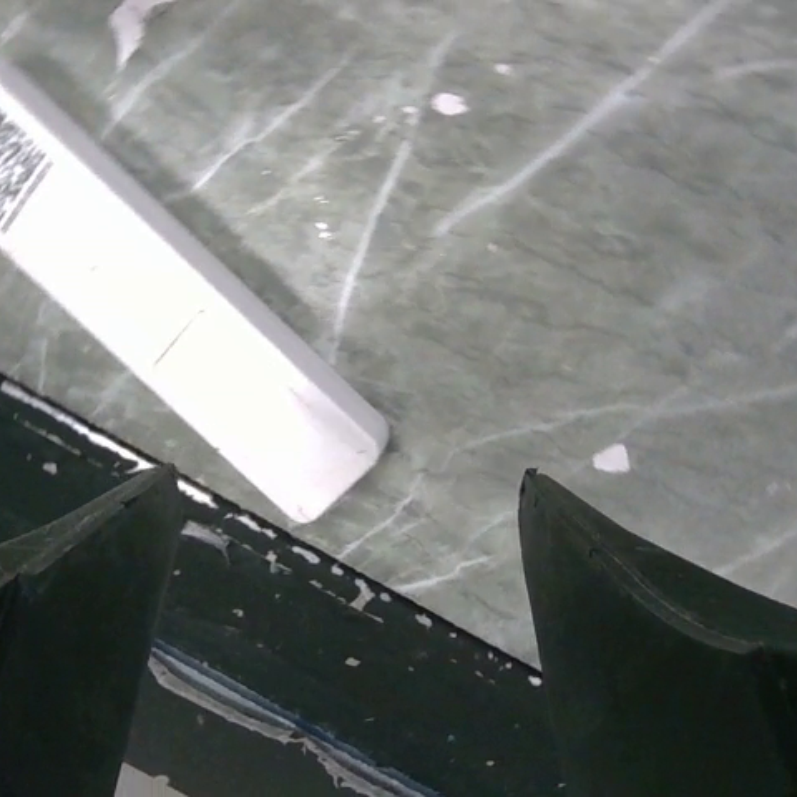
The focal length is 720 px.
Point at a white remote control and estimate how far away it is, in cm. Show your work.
Location: (5, 156)
Edges: (95, 336), (191, 234)
Apparent size = sqrt((191 - 95)^2 + (336 - 234)^2) = 140 px
Physical size: about 3.8 cm
Depth = focal length * physical size / apparent size = 720 * 3.8 / 140 = 19.5 cm
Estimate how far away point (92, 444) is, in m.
0.230
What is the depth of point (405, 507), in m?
0.219
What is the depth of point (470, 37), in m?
0.178
